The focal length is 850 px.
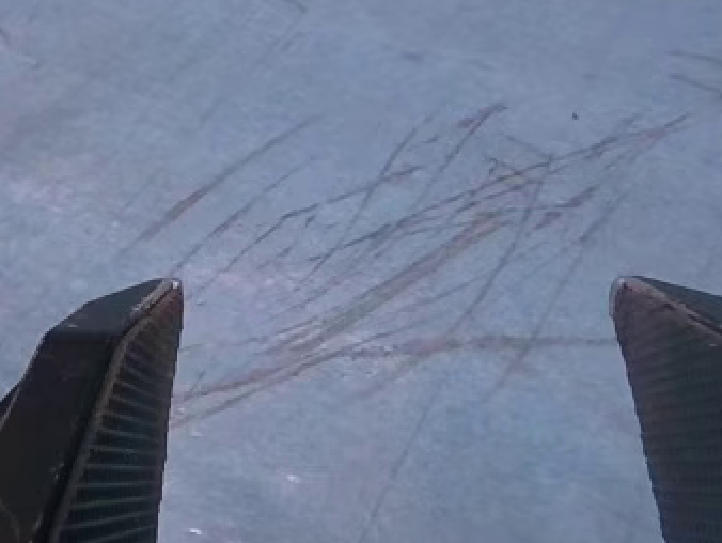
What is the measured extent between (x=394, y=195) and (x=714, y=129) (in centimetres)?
7.9

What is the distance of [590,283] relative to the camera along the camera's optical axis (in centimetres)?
17.2

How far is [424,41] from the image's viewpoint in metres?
0.216

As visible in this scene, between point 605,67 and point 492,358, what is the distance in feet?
0.303

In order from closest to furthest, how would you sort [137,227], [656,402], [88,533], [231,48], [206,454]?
1. [88,533]
2. [656,402]
3. [206,454]
4. [137,227]
5. [231,48]

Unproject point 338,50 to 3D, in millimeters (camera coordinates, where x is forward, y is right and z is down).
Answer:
(214, -6, -57)

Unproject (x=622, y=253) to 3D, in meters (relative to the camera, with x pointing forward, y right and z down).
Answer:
(0.177, 0.053, -0.004)

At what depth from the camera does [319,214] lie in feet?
0.595

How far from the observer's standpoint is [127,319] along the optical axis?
8.5 centimetres

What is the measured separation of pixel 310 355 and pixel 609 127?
93 millimetres

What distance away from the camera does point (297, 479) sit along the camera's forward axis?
0.146m

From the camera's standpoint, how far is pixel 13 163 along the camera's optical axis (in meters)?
0.189

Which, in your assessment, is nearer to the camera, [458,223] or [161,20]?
[458,223]

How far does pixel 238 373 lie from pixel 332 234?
0.124ft

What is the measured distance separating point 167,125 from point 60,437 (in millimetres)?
140

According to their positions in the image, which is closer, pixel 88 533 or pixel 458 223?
pixel 88 533

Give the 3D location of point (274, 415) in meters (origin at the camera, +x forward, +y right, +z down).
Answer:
(0.153, -0.016, 0.026)

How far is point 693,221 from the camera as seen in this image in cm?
18.4

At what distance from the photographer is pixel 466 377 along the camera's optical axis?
158 millimetres

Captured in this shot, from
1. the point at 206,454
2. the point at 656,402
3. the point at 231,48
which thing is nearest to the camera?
the point at 656,402

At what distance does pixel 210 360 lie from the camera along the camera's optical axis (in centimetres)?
16.0

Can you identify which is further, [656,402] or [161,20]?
[161,20]

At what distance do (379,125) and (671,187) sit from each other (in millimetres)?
66
